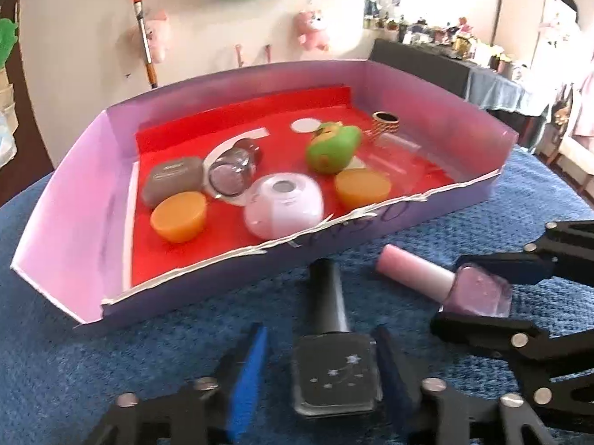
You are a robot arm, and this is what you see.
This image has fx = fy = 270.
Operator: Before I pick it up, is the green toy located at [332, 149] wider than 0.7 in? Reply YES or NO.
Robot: YES.
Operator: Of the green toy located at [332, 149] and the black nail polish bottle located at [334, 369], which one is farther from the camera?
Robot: green toy
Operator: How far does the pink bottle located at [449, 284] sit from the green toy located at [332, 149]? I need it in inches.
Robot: 4.9
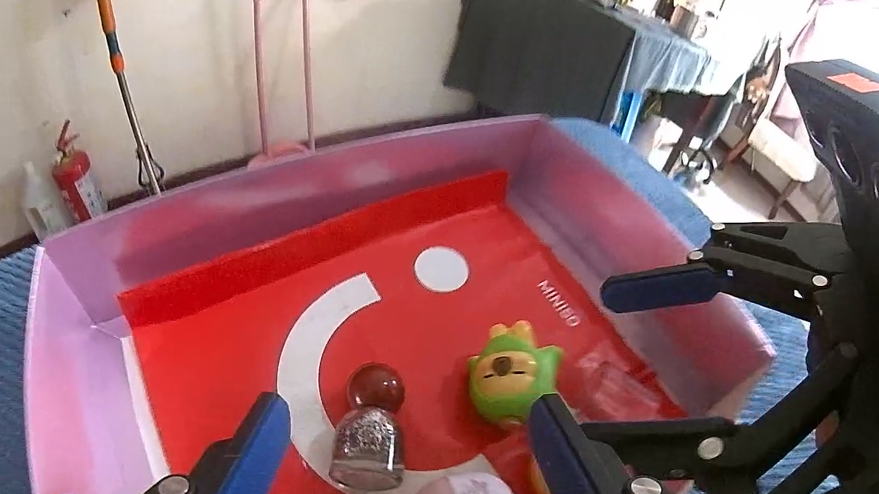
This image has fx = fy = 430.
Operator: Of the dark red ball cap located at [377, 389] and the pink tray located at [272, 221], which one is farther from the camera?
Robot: pink tray
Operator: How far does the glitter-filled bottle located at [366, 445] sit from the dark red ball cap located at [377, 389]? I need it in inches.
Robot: 1.1
